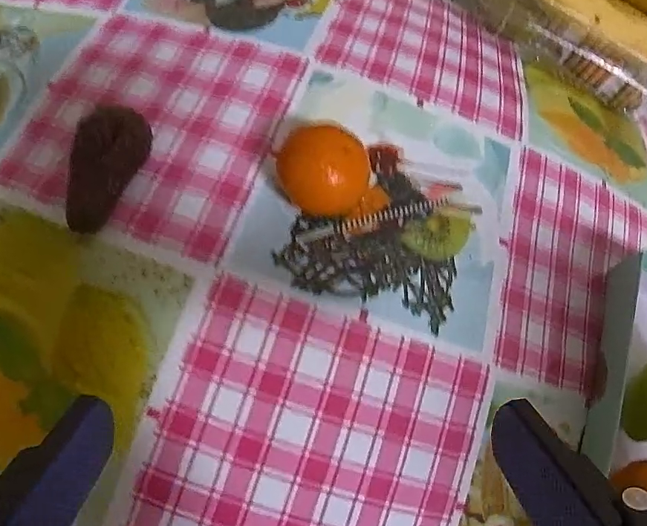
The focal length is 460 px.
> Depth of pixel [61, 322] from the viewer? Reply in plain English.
Measured from the camera, pixel [61, 322] is 158 millimetres away.
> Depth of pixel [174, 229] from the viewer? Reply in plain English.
Measured from the camera, pixel [174, 229] is 182 millimetres away.
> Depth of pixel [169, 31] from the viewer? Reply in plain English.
Measured from the camera, pixel [169, 31] is 219 millimetres away.
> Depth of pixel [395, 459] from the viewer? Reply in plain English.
Measured from the camera, pixel [395, 459] is 165 millimetres away.
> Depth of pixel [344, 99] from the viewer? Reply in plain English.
Measured from the camera, pixel [344, 99] is 220 millimetres away.
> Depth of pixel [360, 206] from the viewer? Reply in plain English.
Measured from the camera, pixel [360, 206] is 203 millimetres away.
